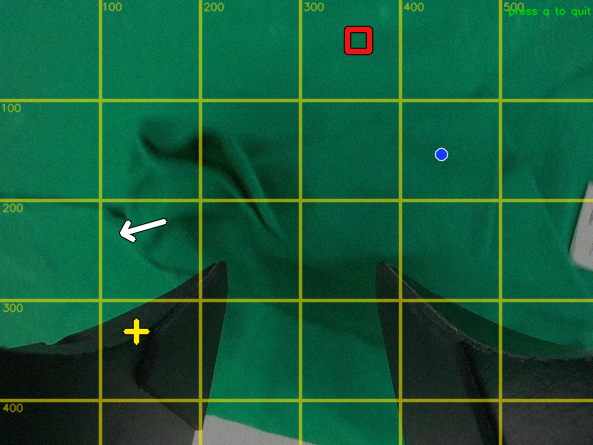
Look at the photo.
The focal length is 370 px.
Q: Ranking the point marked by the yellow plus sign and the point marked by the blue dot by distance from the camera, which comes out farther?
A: the point marked by the blue dot
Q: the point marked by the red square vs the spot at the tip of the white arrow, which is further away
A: the spot at the tip of the white arrow
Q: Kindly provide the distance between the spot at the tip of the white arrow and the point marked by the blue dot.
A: 157 mm
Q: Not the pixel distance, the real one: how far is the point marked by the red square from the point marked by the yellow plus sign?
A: 134 mm
